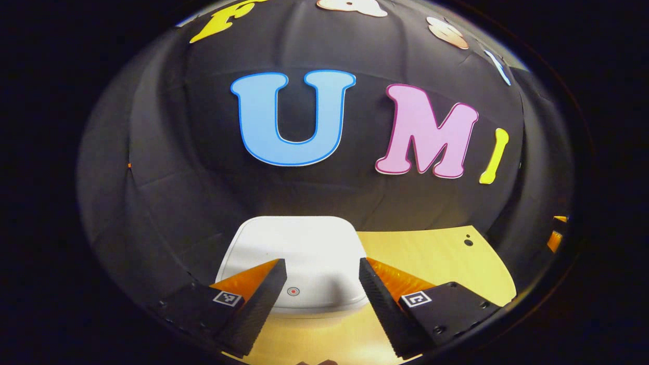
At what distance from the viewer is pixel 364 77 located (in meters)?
0.333

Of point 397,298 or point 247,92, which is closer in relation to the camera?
point 397,298

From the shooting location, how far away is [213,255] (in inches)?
24.38

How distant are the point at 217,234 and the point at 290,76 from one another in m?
0.777

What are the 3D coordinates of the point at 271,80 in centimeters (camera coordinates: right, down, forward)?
(-13.3, -29.0, 32.9)

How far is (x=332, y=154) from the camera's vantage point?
446 mm

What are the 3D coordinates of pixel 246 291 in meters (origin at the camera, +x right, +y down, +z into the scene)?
(-0.050, 0.079, 0.076)

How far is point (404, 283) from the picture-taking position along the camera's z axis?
3.30 inches

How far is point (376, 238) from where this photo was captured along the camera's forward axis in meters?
0.630

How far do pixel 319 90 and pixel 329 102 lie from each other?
43 millimetres

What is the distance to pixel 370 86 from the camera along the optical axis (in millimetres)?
346

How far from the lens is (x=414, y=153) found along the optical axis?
0.437 m

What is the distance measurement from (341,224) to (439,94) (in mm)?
502

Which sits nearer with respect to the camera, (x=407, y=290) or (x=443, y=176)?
(x=407, y=290)

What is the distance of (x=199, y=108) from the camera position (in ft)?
1.128

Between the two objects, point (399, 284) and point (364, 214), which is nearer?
point (399, 284)

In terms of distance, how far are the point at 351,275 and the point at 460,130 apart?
1.851 ft
